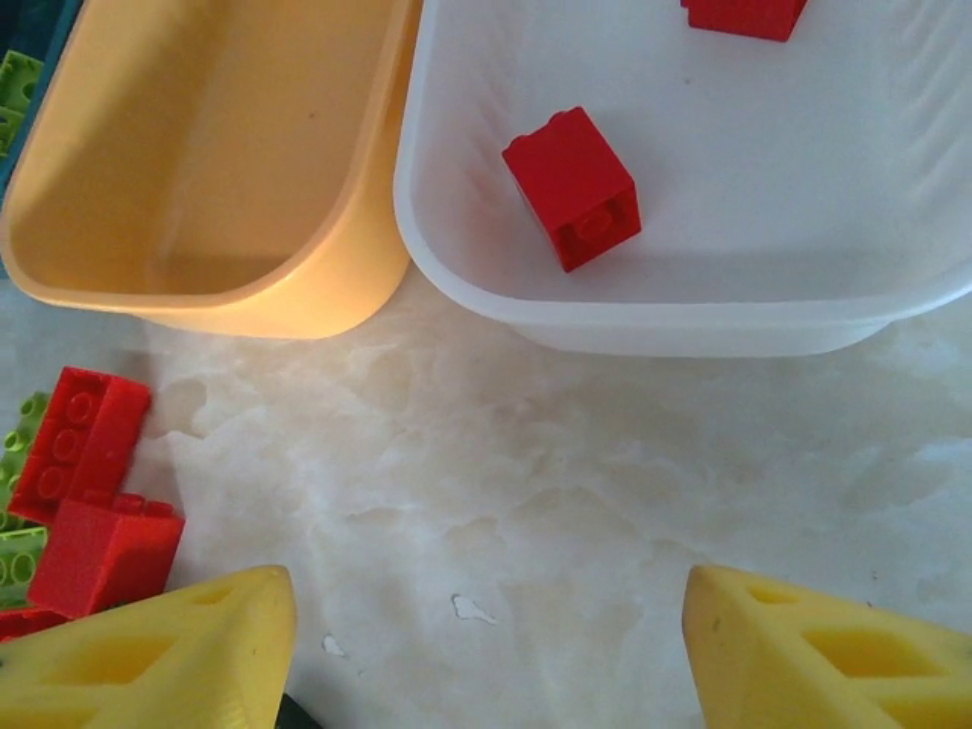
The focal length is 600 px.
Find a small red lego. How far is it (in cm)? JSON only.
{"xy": [574, 183], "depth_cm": 19.6}
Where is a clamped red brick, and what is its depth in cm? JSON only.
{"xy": [88, 432], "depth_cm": 24.4}
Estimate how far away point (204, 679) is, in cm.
6.5
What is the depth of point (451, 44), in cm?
20.1
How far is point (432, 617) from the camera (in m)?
0.202
